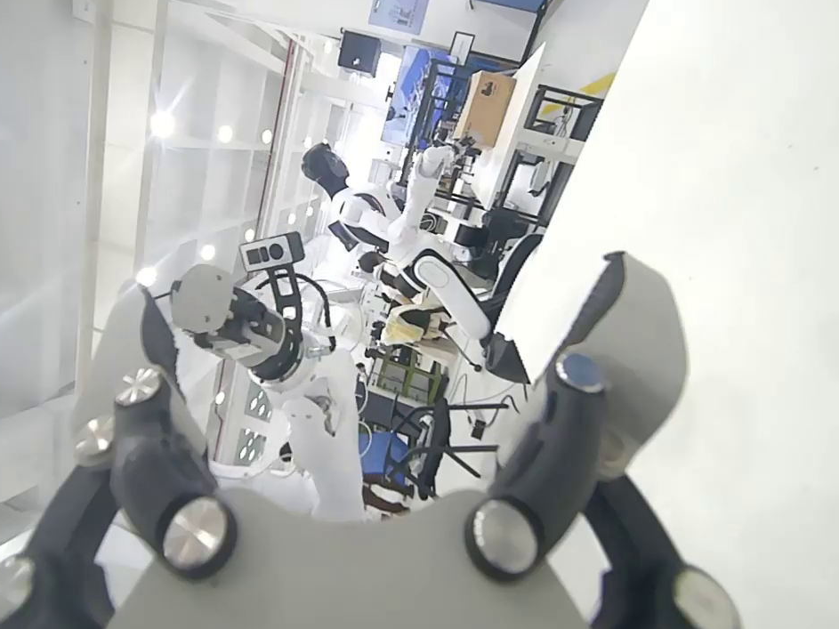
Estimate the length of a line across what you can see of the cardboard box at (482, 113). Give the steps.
True span ~ 28.1 cm
Edge pixels: (474, 140), (495, 73)
Span in the image = sqrt((495 - 474)**2 + (140 - 73)**2) = 70 px
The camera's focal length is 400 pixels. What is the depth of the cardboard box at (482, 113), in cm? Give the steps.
Depth = focal length * true span / span in the image = 400 * 28.1 / 70 = 160.6 cm
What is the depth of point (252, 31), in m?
5.54
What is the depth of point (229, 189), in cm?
590.0
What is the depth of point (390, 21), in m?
4.70
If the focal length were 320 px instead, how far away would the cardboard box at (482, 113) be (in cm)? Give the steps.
Depth = focal length * true span / span in the image = 320 * 28.1 / 70 = 128.5 cm
